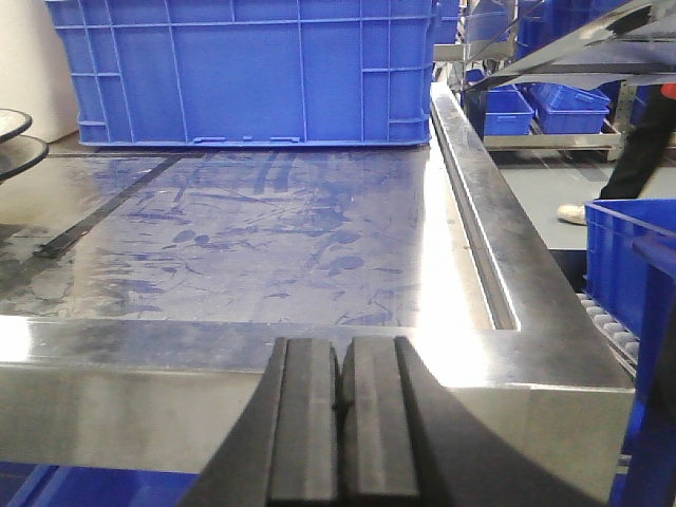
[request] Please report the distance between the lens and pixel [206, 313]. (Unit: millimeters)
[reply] 283mm.
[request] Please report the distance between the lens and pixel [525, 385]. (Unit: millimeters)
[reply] 189mm.
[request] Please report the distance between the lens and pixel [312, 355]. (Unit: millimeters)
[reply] 103mm.
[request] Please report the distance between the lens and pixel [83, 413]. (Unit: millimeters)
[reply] 212mm.
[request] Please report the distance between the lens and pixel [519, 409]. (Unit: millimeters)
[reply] 191mm.
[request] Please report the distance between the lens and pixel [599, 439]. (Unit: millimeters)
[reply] 191mm.
